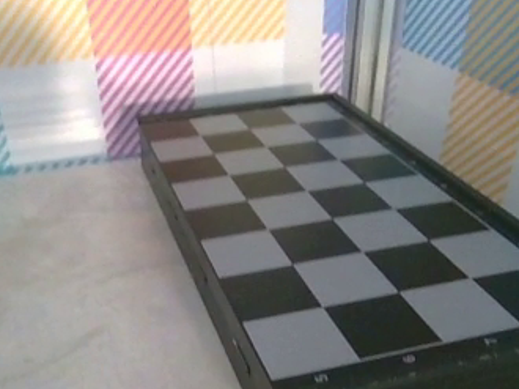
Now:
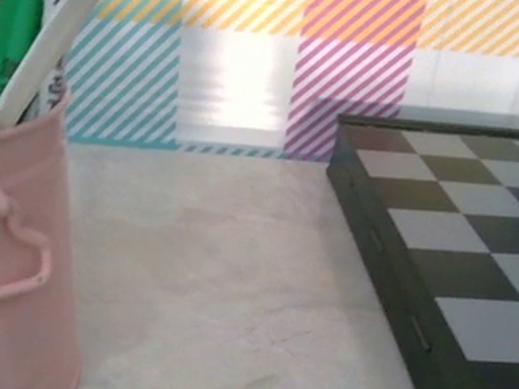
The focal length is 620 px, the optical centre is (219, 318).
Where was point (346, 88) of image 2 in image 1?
[146, 92]
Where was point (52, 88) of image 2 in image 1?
out of view
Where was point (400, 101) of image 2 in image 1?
[192, 94]
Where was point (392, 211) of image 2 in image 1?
[174, 185]
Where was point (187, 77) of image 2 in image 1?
[8, 111]
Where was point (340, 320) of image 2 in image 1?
[152, 277]
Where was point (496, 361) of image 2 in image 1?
[239, 274]
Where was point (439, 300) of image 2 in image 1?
[204, 242]
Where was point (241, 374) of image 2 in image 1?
[76, 332]
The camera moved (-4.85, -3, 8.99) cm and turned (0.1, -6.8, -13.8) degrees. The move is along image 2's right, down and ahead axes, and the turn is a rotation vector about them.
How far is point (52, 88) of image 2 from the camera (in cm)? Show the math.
Same point in image 1: out of view, so can't triangulate
Depth ≈ 18.9 cm
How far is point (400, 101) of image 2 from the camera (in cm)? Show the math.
Same point in image 1: (192, 94)
Lens distortion: small
Without the rotation = (192, 94) rotated by (-0.1, 6.8, 13.8) degrees = (320, 103)
Parallax in x = 320 − 400 = -80 px
Pixels from centre = 320 − 219 = 101 px
Depth = (focal length × move right − pixels from centre × move ahead) / parallax = (620 × (-4.85) − 101 × 8.99) / (-80) = (-3007 − 907.99) / (-80) = -3914.99 / (-80) = 48.9 cm
